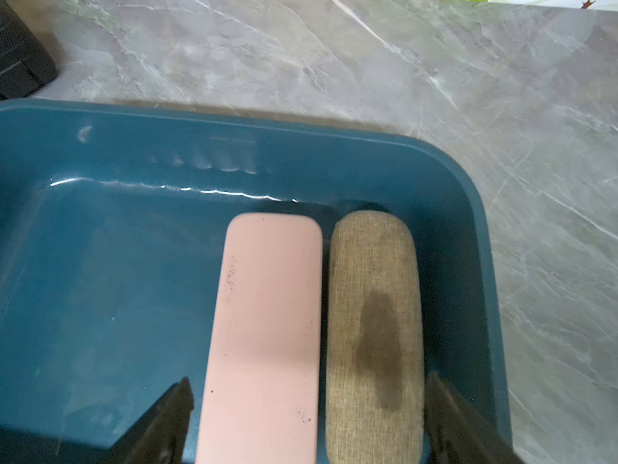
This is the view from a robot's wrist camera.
I want to know the distance between the gripper fingertips and the stained tan case located at (375, 349). Measure in cm. Answer in a sentence.
The stained tan case located at (375, 349) sits 10.1 cm from the gripper's fingertips.
The pink case located at (256, 444) sideways from the fingers: how far (cm)? Answer in a sentence.
The left-right offset of the pink case located at (256, 444) with respect to the end effector is 2.6 cm to the left.
fingertips to the pink case located at (256, 444), forward component along the gripper's axis only (cm)? Answer in a sentence.
The axial distance from the jaws to the pink case located at (256, 444) is 3.9 cm.
If I want the jaws centered on the pink case located at (256, 444) vertically in the wrist view, how far up or down do I go (cm)? Answer in a sentence.
In the end effector frame, the vertical misalignment between the approach axis and the pink case located at (256, 444) is 9.1 cm down.
